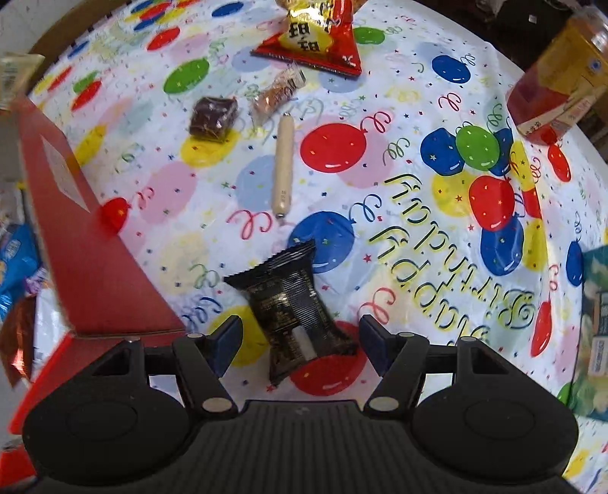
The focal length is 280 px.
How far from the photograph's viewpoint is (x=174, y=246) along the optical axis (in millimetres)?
186

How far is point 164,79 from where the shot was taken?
0.730 ft

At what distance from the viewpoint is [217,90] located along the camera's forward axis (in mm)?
216

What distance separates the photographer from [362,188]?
191 mm

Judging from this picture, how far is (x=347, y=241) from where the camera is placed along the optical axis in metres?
0.18

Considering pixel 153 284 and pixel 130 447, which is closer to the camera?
pixel 130 447

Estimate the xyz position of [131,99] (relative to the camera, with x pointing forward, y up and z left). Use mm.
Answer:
(219, 155, 171)

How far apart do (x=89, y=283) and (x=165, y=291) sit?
8.4 cm

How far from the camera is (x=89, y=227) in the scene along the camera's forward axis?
13.5cm

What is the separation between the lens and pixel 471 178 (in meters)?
0.19

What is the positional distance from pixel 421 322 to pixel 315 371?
0.247 feet

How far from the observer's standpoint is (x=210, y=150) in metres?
0.20

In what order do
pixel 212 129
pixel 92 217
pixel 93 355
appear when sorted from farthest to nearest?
pixel 212 129 → pixel 92 217 → pixel 93 355

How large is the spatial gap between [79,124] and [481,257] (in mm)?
402

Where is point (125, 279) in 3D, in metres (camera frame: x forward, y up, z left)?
(0.132, -0.014, 0.095)

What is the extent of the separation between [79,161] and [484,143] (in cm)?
37.9

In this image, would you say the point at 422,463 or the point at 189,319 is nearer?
the point at 422,463

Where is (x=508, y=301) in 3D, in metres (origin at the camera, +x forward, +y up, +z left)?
(0.166, -0.036, -0.153)

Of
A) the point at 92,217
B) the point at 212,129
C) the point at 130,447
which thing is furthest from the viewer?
the point at 212,129

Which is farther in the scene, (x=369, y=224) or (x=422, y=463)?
(x=369, y=224)

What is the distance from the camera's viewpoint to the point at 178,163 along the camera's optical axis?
0.20 m

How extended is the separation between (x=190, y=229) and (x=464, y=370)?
0.592 ft

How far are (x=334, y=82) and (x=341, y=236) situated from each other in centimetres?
14.1
